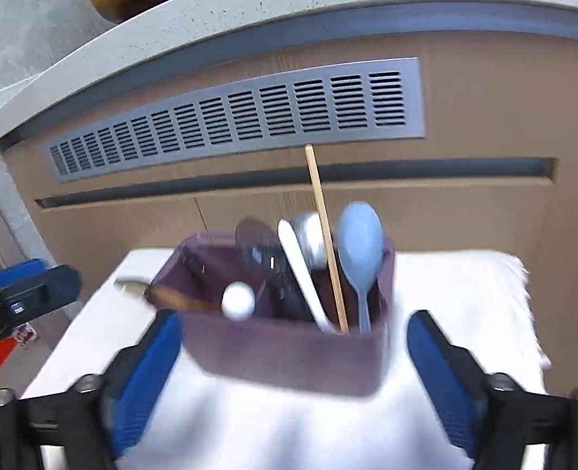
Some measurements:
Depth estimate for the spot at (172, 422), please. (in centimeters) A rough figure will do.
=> 26
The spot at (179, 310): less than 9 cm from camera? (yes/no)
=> no
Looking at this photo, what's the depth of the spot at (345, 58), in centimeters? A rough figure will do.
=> 28
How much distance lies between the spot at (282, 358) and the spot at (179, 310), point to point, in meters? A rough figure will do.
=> 0.08
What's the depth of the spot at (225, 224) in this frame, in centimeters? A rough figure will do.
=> 44
